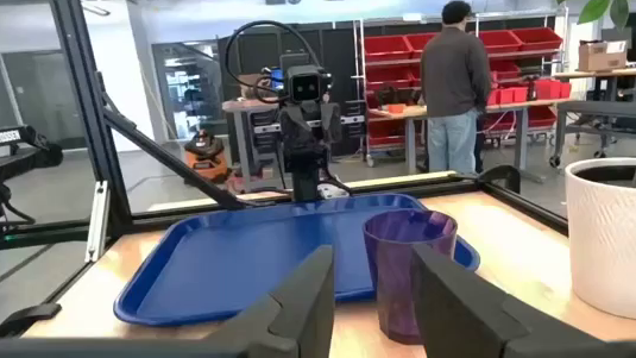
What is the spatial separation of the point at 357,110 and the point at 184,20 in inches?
185.95

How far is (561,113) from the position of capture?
380.3cm

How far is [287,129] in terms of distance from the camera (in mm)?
589

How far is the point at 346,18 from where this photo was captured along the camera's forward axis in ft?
15.503

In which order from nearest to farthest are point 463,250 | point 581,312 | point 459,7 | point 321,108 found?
point 581,312 → point 463,250 → point 321,108 → point 459,7

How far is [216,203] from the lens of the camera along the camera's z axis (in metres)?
0.785

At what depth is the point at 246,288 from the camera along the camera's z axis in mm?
492

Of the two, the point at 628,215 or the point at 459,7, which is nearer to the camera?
the point at 628,215

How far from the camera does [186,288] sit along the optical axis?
0.508m

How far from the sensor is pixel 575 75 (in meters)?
3.611

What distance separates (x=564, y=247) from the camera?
20.09 inches

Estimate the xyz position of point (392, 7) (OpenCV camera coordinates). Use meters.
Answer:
(0.931, -2.114, 4.754)

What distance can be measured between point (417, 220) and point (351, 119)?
0.850ft

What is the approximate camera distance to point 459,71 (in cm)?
259.5

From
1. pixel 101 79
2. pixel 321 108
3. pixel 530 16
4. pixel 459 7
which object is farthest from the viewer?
pixel 530 16

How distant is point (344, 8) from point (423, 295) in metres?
5.084

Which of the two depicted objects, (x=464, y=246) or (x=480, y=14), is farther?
(x=480, y=14)

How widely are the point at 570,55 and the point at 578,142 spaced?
3.516ft

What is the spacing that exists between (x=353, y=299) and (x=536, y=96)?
12.967 feet

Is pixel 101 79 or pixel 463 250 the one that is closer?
pixel 463 250

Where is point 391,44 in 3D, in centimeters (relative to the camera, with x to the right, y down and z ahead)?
(80.0, -144.9, 414.6)

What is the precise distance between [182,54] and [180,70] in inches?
7.81

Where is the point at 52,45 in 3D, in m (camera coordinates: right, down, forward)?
(-2.951, -1.482, 4.404)
